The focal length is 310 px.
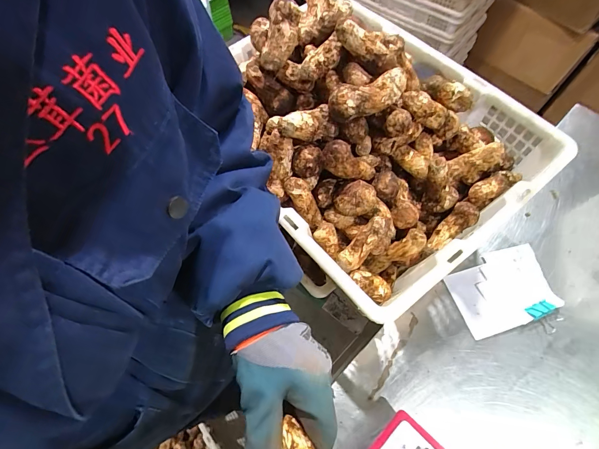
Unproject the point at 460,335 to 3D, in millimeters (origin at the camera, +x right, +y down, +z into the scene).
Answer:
(252, 173, 489)

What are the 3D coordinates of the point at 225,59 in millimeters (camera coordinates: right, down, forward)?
(-63, -141, 266)

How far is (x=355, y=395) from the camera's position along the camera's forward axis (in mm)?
461

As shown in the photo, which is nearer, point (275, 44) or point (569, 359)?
point (275, 44)

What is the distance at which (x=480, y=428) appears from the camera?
0.439 metres

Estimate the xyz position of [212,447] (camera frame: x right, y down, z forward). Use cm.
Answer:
(-26.7, 68.8, 96.1)

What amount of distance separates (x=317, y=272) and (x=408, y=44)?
428mm

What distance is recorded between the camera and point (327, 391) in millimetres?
236

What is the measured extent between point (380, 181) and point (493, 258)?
0.945 ft

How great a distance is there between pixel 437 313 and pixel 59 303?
50.9 centimetres

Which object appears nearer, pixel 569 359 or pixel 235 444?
pixel 569 359

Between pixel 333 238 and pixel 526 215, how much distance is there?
16.01 inches

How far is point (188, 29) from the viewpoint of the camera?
21.1 centimetres

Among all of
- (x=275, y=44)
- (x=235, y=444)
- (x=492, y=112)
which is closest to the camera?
(x=275, y=44)

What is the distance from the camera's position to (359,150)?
41.3 centimetres

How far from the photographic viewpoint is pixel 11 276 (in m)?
0.117

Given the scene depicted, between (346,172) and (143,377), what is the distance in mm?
315

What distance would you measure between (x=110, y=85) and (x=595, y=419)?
0.664 m

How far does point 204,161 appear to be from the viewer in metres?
0.209

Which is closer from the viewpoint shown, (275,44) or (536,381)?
(275,44)

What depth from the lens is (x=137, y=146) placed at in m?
0.160

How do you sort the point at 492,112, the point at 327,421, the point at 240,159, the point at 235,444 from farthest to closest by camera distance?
the point at 235,444 → the point at 492,112 → the point at 240,159 → the point at 327,421

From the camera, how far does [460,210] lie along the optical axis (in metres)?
0.419
